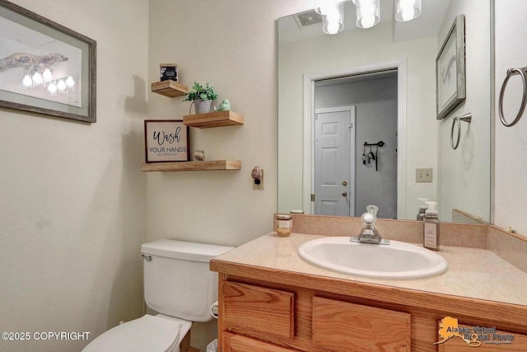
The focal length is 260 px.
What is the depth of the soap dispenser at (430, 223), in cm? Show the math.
Edges: (430, 200), (431, 249)
Physical size ≈ 19.0 cm
Apparent size = √((431 − 430)² + (249 − 200)²) = 49 px
Depth = focal length × physical size ÷ apparent size = 260 × 19.0 ÷ 49 = 100.8 cm
